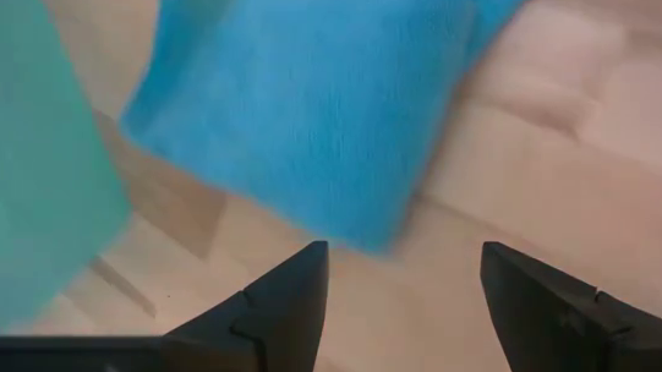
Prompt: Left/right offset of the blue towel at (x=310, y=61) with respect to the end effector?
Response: left by 3.3 cm

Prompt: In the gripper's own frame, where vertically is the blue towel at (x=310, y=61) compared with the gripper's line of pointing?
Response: up by 4.7 cm

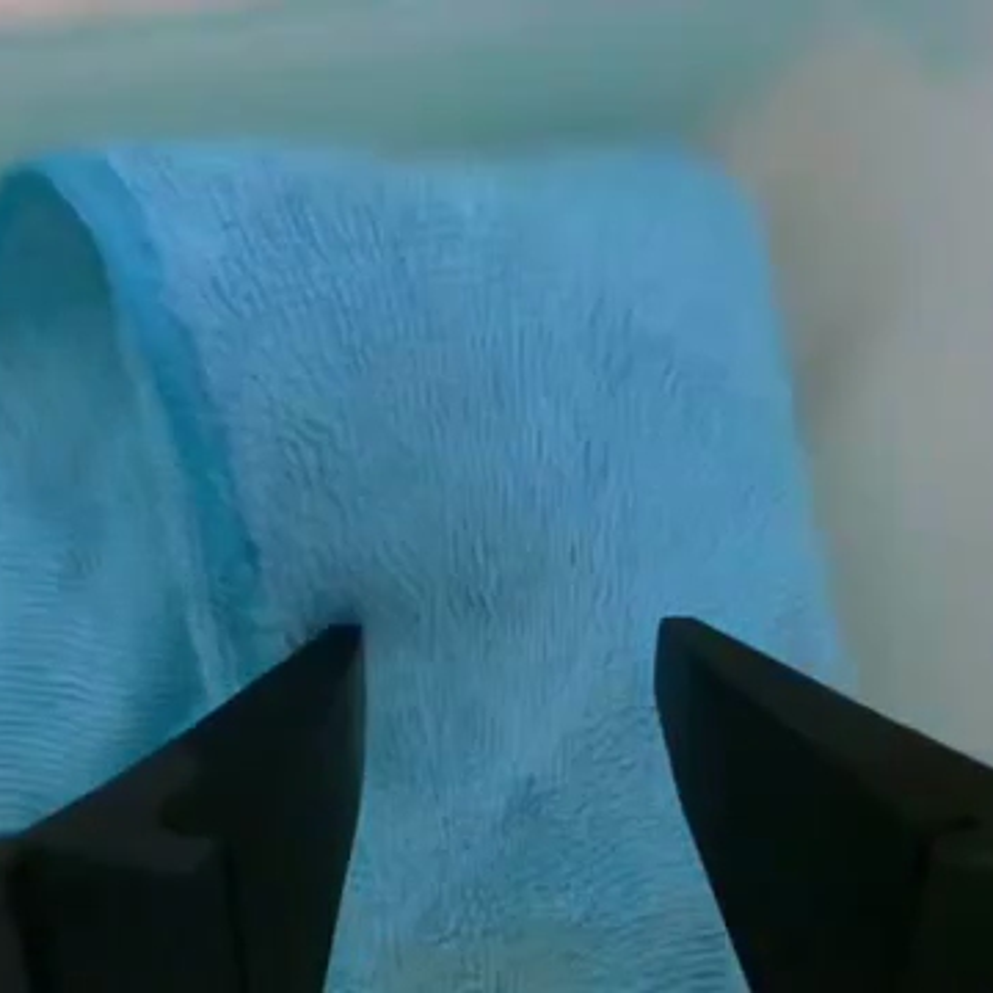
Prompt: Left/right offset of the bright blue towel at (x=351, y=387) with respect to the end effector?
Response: left by 1.9 cm

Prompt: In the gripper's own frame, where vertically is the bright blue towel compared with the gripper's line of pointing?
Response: up by 3.1 cm

